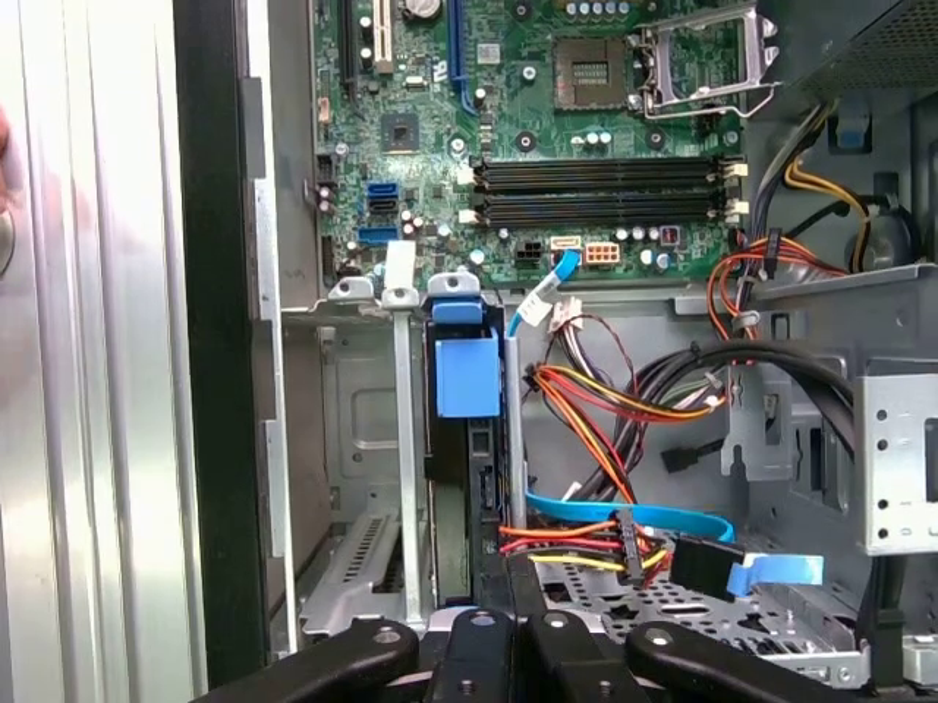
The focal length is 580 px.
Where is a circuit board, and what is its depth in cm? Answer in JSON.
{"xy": [402, 131], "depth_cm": 33.0}
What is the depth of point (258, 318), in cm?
18.3
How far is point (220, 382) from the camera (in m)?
0.18
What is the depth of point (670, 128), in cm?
33.4
